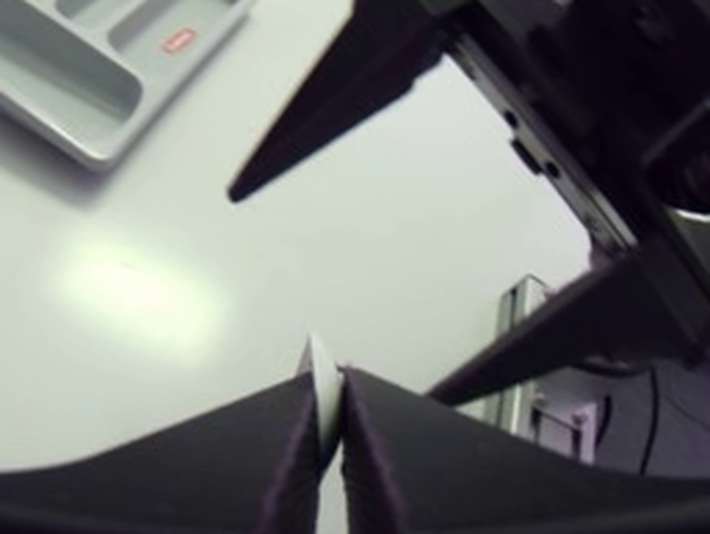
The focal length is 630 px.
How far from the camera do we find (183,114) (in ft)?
1.523

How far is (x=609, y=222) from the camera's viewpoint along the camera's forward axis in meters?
0.175

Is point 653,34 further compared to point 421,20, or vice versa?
point 421,20

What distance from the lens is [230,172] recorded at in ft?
1.496

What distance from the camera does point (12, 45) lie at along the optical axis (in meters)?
0.412

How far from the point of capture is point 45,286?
34.4 cm

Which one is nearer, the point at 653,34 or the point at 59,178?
the point at 653,34

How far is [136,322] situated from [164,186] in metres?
0.108

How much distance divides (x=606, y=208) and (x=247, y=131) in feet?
1.192

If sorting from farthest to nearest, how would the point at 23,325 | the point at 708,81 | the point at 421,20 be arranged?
the point at 23,325
the point at 421,20
the point at 708,81

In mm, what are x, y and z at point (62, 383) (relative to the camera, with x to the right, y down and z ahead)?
(-163, 68, 321)

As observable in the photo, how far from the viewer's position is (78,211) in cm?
37.9

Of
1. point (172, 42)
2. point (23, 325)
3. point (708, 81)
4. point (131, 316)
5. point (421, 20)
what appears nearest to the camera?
point (708, 81)

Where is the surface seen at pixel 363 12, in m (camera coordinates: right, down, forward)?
(0.003, -0.072, 0.167)

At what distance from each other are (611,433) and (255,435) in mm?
1663

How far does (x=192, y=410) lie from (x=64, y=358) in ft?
0.262

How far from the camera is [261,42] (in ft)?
1.818

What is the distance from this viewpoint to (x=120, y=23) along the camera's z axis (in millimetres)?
430

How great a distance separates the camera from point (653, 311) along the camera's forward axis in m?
0.154

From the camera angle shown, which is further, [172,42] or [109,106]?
[172,42]

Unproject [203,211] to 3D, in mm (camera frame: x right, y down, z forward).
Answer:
(-106, -38, 426)

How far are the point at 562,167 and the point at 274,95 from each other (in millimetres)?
385

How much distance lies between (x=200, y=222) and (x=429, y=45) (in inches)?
10.88
